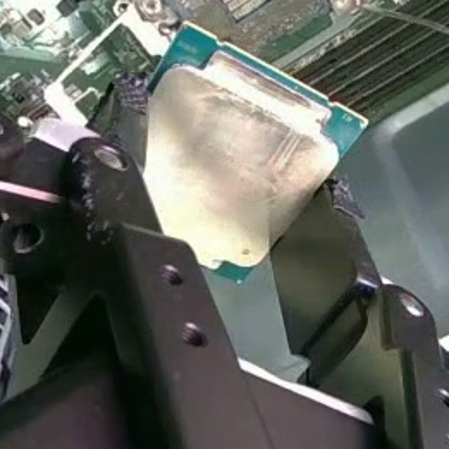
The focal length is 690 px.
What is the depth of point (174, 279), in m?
0.09
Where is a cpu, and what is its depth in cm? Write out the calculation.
Pixel: (234, 150)
Endpoints: (146, 111), (304, 203)
Size in the image = √((304 − 146)² + (203 − 111)²) = 183 px
Physical size ≈ 4.0 cm
Depth = focal length × physical size ÷ size in the image = 690 × 4.0 ÷ 183 = 15.1 cm
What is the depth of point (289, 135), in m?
0.14
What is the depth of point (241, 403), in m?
0.07
